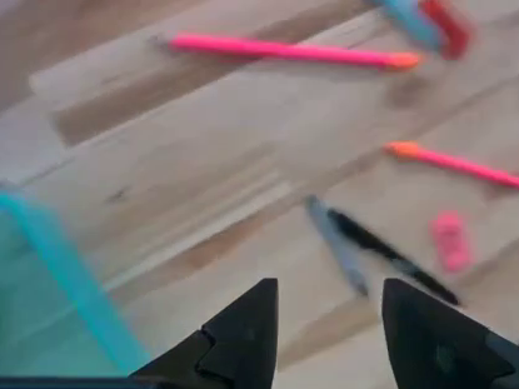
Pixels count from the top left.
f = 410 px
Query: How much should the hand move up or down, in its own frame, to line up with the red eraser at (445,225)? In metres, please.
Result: The up/down move of the end effector in its own frame that lines it up with the red eraser at (445,225) is 0.054 metres down.
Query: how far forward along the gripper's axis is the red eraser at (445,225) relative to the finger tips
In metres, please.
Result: The red eraser at (445,225): 0.212 metres.
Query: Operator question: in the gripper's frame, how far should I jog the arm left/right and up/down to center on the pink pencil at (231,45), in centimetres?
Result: You'd move 5.4 centimetres to the left and 7.7 centimetres up.
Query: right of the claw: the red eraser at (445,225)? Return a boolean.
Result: True
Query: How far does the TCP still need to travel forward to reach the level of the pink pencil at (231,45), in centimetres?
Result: 18.4 centimetres.
